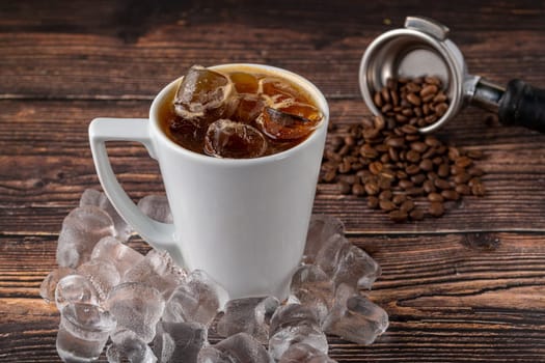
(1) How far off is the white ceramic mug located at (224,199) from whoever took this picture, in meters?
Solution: Approx. 0.545m
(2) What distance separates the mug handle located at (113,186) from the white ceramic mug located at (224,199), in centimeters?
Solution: Approx. 6.7cm
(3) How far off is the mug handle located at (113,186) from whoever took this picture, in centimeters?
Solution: Approx. 58.2cm
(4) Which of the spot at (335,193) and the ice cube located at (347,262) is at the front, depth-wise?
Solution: The ice cube located at (347,262)
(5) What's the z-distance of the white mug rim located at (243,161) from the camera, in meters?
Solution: Approx. 0.530m
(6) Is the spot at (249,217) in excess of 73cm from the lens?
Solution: No
